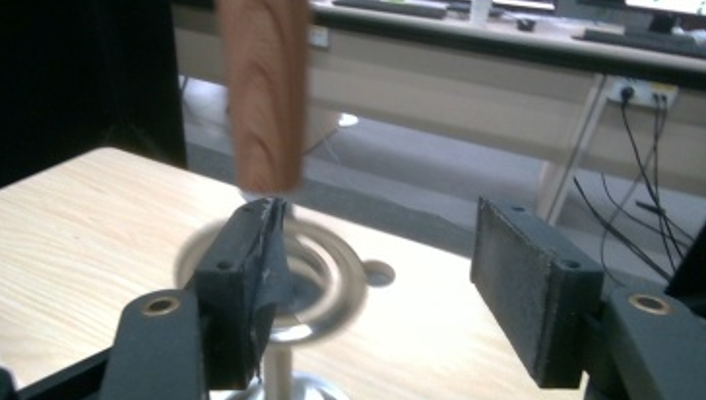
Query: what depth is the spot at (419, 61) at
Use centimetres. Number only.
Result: 149.3
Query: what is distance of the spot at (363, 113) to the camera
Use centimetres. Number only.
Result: 165.9
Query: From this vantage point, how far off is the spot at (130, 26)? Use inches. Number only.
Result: 44.5
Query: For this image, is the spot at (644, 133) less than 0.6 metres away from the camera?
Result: No.
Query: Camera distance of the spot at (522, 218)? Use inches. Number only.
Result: 3.5
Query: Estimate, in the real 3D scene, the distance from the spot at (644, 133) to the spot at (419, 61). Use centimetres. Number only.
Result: 78.8
